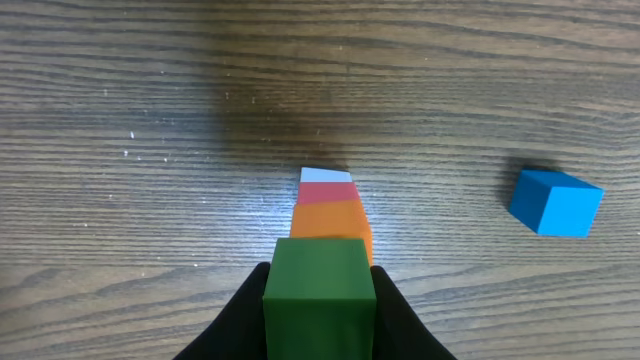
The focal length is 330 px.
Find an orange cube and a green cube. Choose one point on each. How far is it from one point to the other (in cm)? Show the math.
Orange cube: pixel (331, 217), depth ≈ 11.5 cm
Green cube: pixel (320, 283), depth ≈ 8.3 cm
Offset in the image plane ≈ 1.4 cm
Depth offset = 11.5 - 8.3 = 3.2 cm
Distance = √(offset in the image plane² + depth offset²) = √(1.4² + 3.2²) = 3.5 cm
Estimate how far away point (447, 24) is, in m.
0.153
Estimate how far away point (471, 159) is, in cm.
17.5
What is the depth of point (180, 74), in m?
0.159
